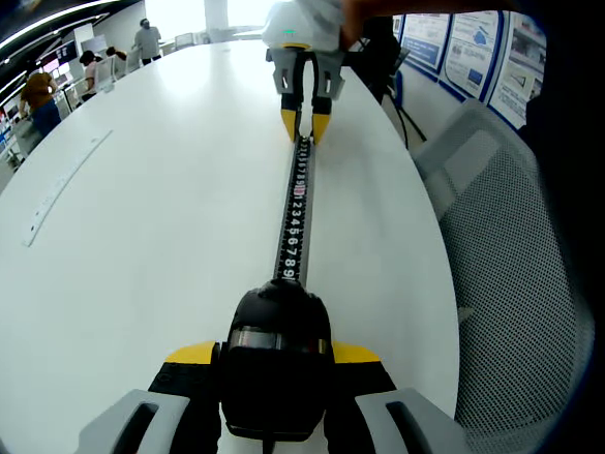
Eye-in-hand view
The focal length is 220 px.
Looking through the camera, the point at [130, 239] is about 6.9 inches away.
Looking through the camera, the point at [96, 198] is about 7.9 inches away.
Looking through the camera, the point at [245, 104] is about 14.2 inches away.
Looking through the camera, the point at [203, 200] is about 8.4 inches away.
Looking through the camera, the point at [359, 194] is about 9.6 inches away.
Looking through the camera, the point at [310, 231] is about 8.0 inches away.
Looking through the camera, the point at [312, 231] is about 8.2 inches away.
